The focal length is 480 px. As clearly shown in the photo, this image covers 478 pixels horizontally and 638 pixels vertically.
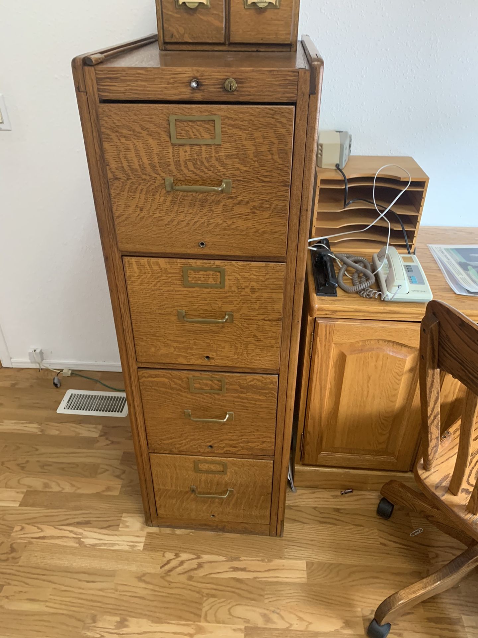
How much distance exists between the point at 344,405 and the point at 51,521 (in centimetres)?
99

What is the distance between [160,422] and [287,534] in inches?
22.9

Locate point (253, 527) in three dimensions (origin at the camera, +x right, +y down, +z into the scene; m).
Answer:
(0.04, 0.64, 1.46)

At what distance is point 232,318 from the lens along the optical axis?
1079 mm

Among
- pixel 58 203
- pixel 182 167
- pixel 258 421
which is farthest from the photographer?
pixel 58 203

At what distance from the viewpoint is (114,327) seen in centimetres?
197

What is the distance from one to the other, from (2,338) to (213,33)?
156 cm

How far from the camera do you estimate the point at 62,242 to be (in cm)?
177

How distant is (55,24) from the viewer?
141 centimetres

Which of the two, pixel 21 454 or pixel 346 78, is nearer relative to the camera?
pixel 346 78

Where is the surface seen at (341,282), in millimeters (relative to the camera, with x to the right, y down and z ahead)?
(278, -98, 1290)

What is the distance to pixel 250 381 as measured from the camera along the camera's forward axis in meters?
1.17

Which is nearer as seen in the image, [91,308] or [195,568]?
[195,568]

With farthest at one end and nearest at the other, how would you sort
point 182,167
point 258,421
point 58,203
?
1. point 58,203
2. point 258,421
3. point 182,167

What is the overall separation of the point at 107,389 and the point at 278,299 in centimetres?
121

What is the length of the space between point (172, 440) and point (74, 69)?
0.90 metres

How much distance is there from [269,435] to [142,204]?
2.22 ft

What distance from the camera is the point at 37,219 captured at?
5.68ft

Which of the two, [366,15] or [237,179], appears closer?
[237,179]

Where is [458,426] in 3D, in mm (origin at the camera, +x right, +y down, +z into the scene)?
(585, 286, 1267)

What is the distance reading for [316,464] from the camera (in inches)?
61.7

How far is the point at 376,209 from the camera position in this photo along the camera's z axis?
143cm

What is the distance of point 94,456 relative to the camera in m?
1.74
